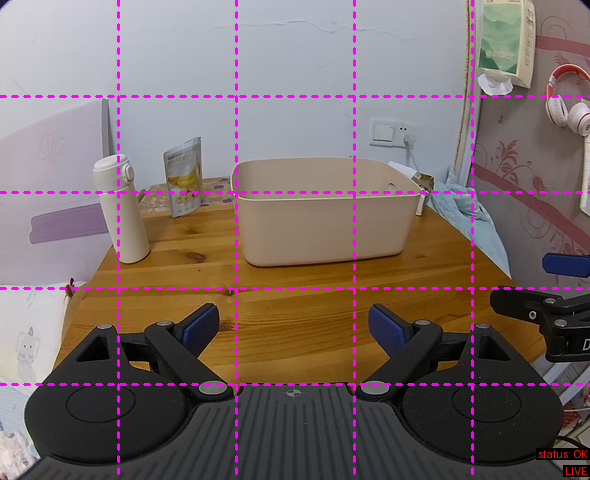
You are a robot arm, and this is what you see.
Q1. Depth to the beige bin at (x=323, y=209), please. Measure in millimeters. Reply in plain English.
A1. Its depth is about 358 millimetres.

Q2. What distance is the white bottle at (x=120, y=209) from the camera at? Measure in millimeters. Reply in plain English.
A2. It's 366 millimetres away.

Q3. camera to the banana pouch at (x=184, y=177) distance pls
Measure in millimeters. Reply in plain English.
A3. The depth is 542 millimetres.

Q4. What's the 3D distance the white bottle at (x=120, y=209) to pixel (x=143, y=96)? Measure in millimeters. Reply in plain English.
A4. Estimated: 450 millimetres.

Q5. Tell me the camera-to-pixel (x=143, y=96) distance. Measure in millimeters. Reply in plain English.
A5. About 604 millimetres from the camera.

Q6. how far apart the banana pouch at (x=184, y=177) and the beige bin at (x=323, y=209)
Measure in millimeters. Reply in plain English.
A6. 341 millimetres

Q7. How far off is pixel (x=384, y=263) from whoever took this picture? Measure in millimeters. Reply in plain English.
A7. Depth: 434 millimetres.

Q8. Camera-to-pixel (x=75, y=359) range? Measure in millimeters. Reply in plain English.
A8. Approximately 61 millimetres.

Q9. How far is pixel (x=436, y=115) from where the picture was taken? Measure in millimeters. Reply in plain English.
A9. It's about 796 millimetres away.

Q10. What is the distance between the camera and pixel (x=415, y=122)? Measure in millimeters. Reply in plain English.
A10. Somewhere near 800 millimetres.

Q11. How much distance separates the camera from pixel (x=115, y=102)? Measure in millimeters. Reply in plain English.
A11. Looks like 586 millimetres.

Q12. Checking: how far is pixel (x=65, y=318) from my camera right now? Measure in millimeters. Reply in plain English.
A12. That's 522 millimetres.

